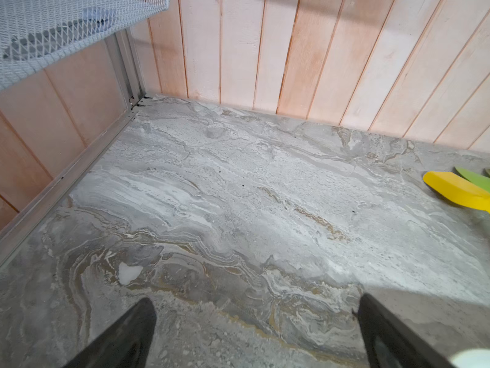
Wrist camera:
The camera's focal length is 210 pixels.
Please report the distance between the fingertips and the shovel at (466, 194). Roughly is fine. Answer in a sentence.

The gap from the gripper tips to the shovel at (466, 194) is around 13 in.

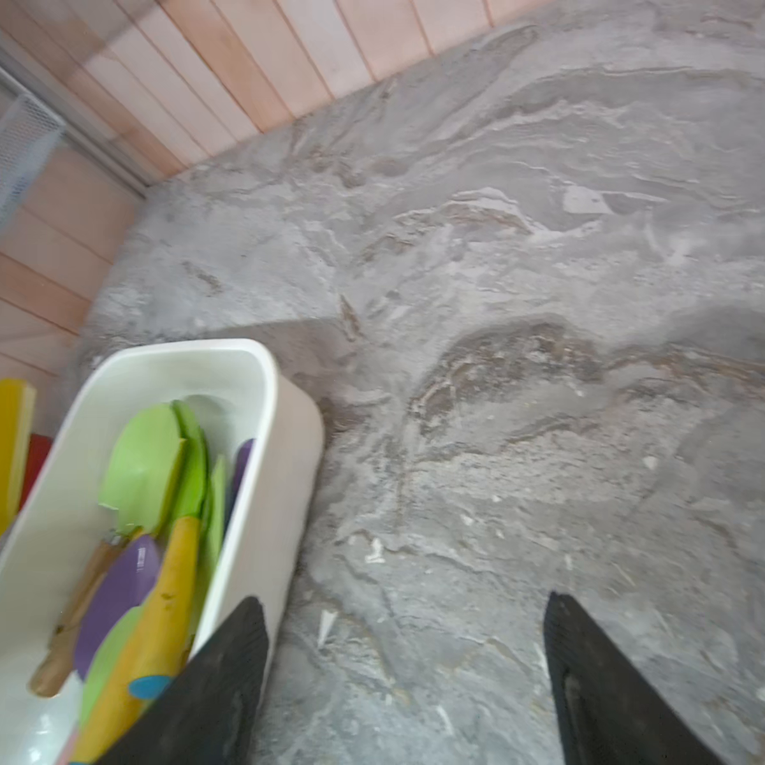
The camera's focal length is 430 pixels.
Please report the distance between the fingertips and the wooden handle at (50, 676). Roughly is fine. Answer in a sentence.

The gap from the gripper tips to the wooden handle at (50, 676) is around 14 in.

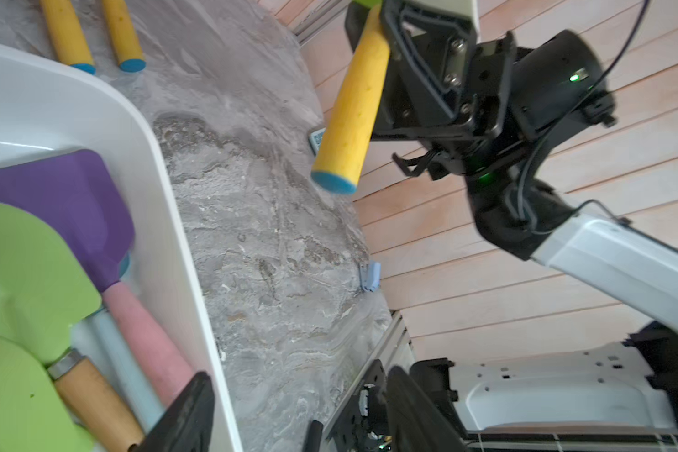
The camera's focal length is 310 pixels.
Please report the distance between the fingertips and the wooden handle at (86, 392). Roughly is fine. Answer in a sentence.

The gap from the gripper tips to the wooden handle at (86, 392) is around 7 in.

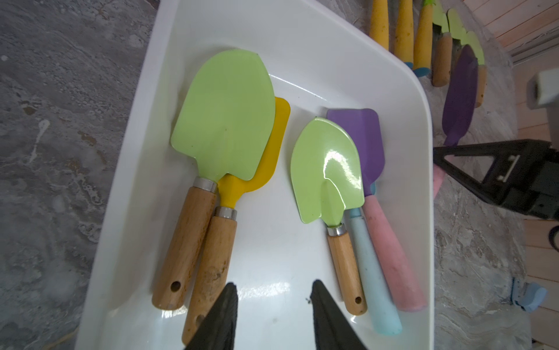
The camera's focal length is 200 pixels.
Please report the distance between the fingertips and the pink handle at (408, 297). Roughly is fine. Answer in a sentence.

The gap from the gripper tips to the pink handle at (408, 297) is around 6 in.

